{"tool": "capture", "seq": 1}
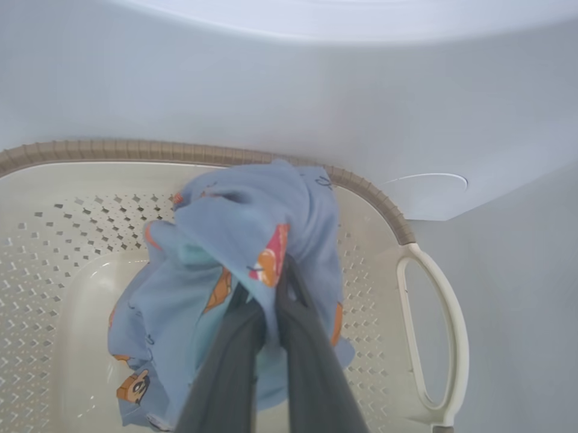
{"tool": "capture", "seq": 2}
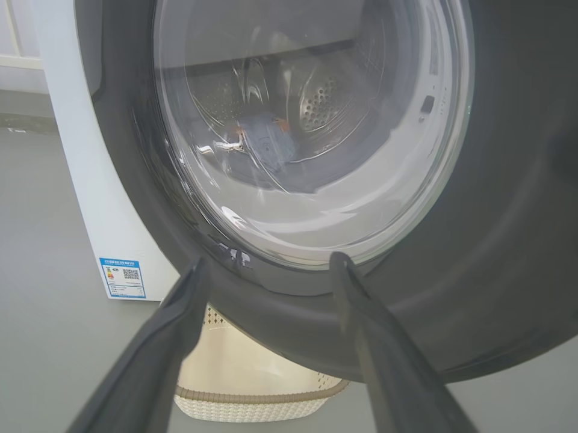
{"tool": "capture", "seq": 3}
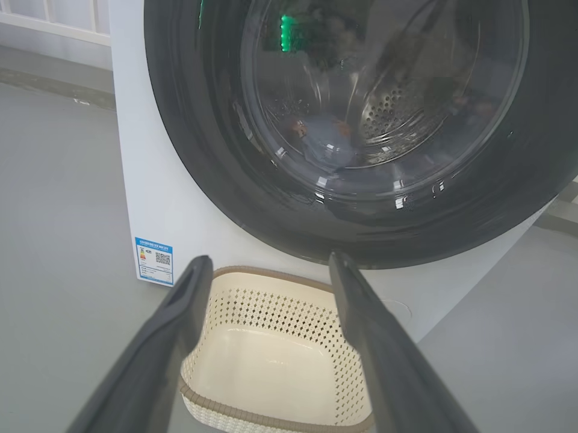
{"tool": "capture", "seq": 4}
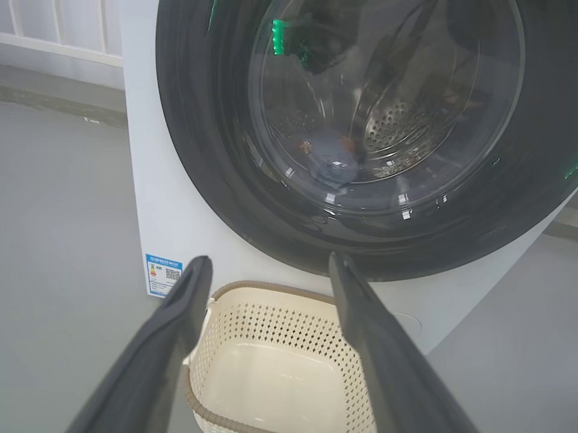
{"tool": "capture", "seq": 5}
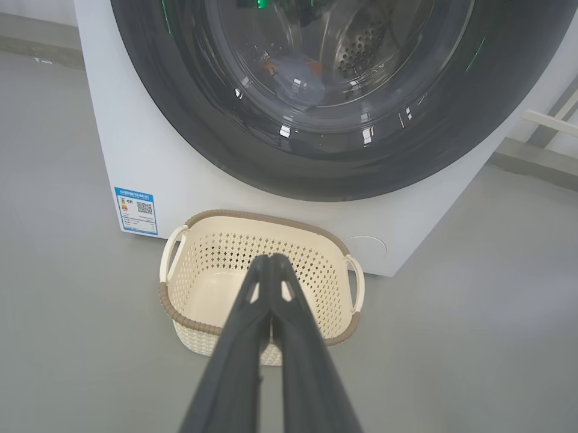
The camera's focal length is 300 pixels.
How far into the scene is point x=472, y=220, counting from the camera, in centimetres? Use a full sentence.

The camera is separated from point x=472, y=220 by 91.0 cm.

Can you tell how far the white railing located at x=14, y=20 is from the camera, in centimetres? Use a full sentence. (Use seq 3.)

The distance from the camera to the white railing located at x=14, y=20 is 94.5 cm.

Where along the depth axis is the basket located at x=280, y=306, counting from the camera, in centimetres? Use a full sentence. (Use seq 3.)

Along the camera's viewing axis, the basket located at x=280, y=306 is 52.2 cm out.

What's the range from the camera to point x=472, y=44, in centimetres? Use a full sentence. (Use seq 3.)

The depth at point x=472, y=44 is 28.8 cm.

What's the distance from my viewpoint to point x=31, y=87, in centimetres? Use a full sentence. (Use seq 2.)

The photo places point x=31, y=87 at a depth of 96.6 cm.

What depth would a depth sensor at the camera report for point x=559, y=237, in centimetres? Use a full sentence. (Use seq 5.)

Point x=559, y=237 is at a depth of 95.1 cm.

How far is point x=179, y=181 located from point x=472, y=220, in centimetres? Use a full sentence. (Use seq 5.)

Measured point to point, point x=179, y=181 and point x=472, y=220 are 86.6 cm apart.

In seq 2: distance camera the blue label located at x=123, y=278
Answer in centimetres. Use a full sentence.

Measured from the camera, the blue label located at x=123, y=278 is 51.7 cm away.

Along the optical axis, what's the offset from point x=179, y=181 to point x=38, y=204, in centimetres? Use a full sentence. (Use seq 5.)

Point x=38, y=204 is more remote from the camera than point x=179, y=181 by 10.2 cm.

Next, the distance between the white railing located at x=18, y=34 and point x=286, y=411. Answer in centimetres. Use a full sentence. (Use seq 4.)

Going straight from the white railing located at x=18, y=34 to point x=286, y=411 covers 148.9 cm.

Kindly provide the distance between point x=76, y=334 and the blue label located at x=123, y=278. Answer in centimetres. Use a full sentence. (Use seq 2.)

The blue label located at x=123, y=278 lies at a distance from point x=76, y=334 of about 12.5 cm.

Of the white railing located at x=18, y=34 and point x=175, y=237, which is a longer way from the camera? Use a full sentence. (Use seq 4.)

As for the white railing located at x=18, y=34 and point x=175, y=237, the farther away is the white railing located at x=18, y=34.

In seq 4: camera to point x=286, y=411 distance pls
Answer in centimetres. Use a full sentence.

The photo places point x=286, y=411 at a depth of 46.8 cm.

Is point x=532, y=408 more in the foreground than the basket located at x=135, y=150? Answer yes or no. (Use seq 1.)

no

